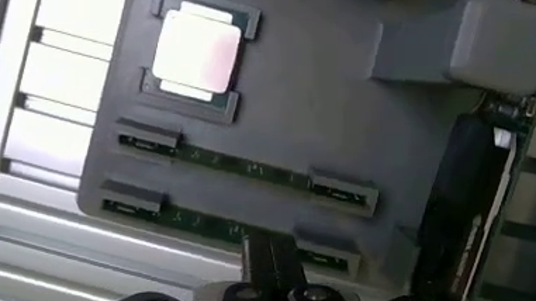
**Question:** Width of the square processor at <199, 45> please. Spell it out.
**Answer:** four centimetres

